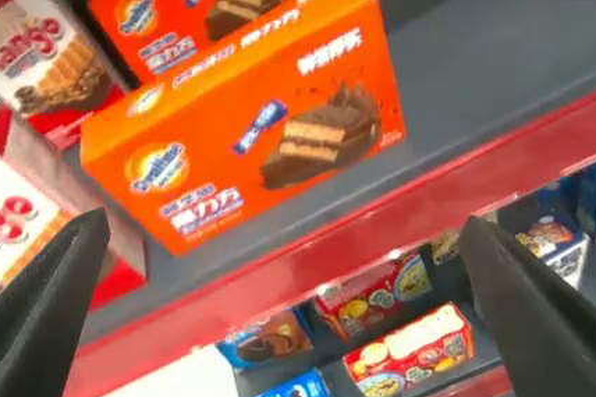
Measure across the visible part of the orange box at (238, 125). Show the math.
True size ≈ 16.5 cm
Edges: (112, 194), (386, 47)
Size in the image = √((386 − 112)² + (194 − 47)²) = 311 px
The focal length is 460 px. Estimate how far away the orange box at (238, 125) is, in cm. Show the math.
Depth = focal length × true size / size in the image = 460 × 16.5 / 311 = 24.4 cm
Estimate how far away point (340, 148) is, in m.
0.275
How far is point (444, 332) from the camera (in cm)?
51.1
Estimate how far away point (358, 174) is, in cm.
28.4
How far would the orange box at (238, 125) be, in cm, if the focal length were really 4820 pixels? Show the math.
Depth = focal length × true size / size in the image = 4820 × 16.5 / 311 = 255.7 cm
